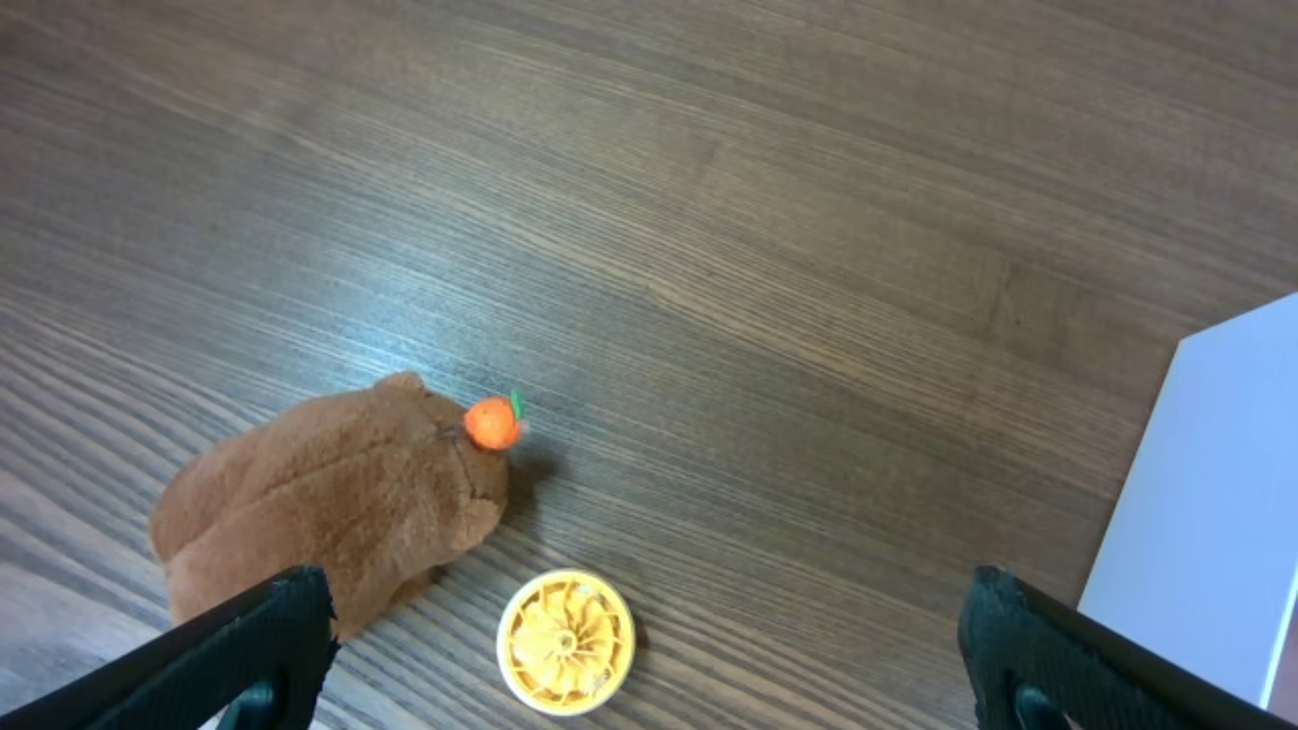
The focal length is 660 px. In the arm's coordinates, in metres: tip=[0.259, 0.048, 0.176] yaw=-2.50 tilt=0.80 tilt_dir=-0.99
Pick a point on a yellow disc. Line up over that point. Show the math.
Yellow disc: at (564, 639)
Going straight down, the gripper lands at: (620, 598)
Gap right in the image ≈ -0.020 m
Gap up in the image ≈ -0.015 m
Image right, in the arm's axes = (cos(yaw), sin(yaw)) = (cos(-2.50), sin(-2.50)) = (-0.801, -0.598)
Image up, in the arm's axes = (-sin(yaw), cos(yaw)) = (0.598, -0.801)
Move = gap right × image right + gap up × image up = -0.020 × (-0.801, -0.598) + (-0.015) × (0.598, -0.801) = (0.007, 0.024) m
Goal = tip + move = (0.259, 0.048) + (0.007, 0.024) = (0.266, 0.072) m
Length of the move = √(0.007² + 0.024²) = 0.025 m
Lined up to begin with (within 0.02 m)? 0.025 ≥ 0.02, so no
